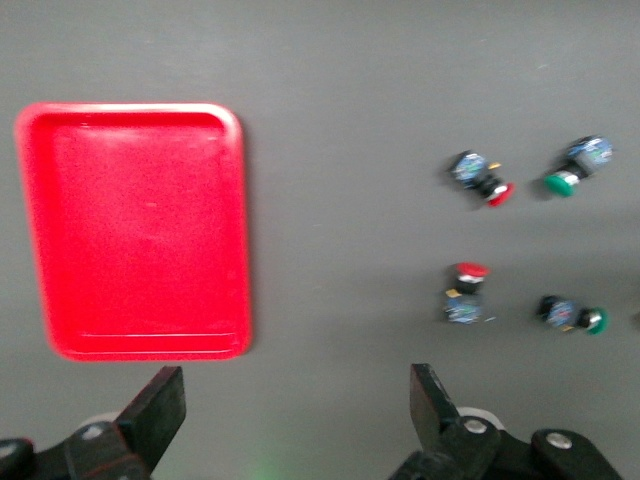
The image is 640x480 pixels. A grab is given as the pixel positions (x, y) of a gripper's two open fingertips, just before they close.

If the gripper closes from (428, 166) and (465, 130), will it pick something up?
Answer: No

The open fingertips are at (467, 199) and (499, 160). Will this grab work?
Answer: Yes

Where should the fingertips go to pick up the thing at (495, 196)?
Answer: [[462, 195], [494, 157]]

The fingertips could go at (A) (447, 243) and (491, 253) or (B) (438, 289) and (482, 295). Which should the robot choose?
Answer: B

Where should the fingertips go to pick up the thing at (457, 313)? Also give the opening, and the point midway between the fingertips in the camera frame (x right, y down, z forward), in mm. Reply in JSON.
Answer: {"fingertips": [[440, 288], [481, 294]], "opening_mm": 59, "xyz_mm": [191, 65, 536]}

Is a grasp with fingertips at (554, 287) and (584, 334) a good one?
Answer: Yes

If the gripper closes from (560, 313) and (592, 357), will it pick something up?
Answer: No

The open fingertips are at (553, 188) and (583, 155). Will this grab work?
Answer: No

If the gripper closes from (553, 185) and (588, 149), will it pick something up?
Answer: No

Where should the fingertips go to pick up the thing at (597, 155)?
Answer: [[559, 151], [585, 181]]

